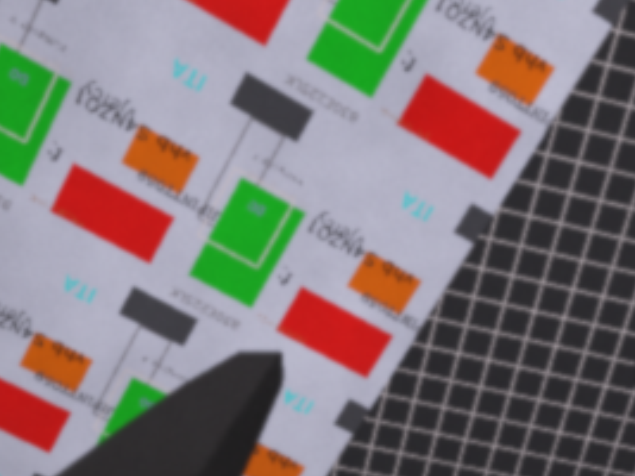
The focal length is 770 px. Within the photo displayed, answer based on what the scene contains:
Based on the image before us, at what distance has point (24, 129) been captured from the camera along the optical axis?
0.209 metres

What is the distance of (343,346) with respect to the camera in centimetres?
21.4

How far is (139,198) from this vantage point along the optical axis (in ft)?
0.687

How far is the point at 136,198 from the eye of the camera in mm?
210

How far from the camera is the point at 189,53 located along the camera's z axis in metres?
0.196

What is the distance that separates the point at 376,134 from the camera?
19.5 cm

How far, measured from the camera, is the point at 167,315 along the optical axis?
21.8cm

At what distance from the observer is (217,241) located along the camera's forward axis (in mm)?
210
